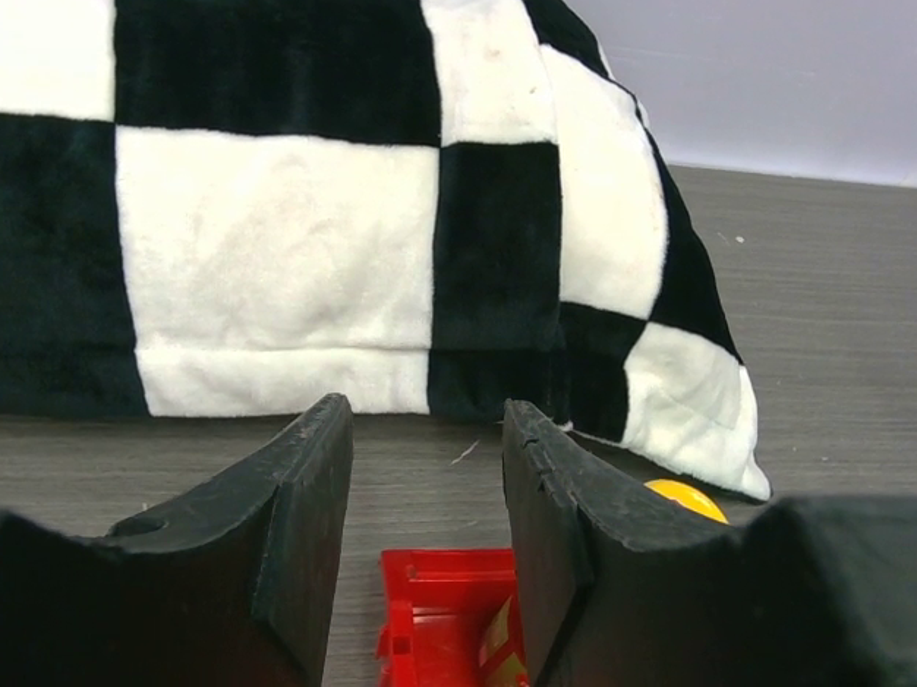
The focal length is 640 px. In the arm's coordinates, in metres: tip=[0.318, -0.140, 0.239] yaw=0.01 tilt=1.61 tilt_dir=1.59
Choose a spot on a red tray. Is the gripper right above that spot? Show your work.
Red tray: at (447, 585)
Spot straight below the gripper: (351, 672)
Offset right in the image: about 0.041 m
Offset up in the image: about 0.031 m
Image right, in the arm's axes = (cos(yaw), sin(yaw)) = (cos(0.01), sin(0.01)) = (1.000, 0.010)
Image up, in the arm's axes = (-sin(yaw), cos(yaw)) = (-0.010, 1.000)
Move = offset right * image right + offset up * image up = 0.041 * (1.000, 0.010) + 0.031 * (-0.010, 1.000) = (0.041, 0.031) m
New position = tip + move = (0.318, -0.140) + (0.041, 0.031) = (0.359, -0.109) m
Length of the move = sqrt(0.041^2 + 0.031^2) = 0.051 m
Lined up (within 0.02 m)? 0.051 >= 0.02, so no
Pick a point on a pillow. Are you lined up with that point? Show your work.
Pillow: at (197, 199)
Spot straight below the gripper: (351, 672)
Offset right in the image: about -0.094 m
Offset up in the image: about 0.148 m
Image right, in the arm's axes = (cos(yaw), sin(yaw)) = (cos(0.01), sin(0.01)) = (1.000, 0.010)
Image up, in the arm's axes = (-sin(yaw), cos(yaw)) = (-0.010, 1.000)
Move = offset right * image right + offset up * image up = -0.094 * (1.000, 0.010) + 0.148 * (-0.010, 1.000) = (-0.095, 0.147) m
New position = tip + move = (0.318, -0.140) + (-0.095, 0.147) = (0.223, 0.007) m
Length of the move = sqrt((-0.095)^2 + 0.147^2) = 0.175 m
Lined up (within 0.02 m)? 0.175 >= 0.02, so no
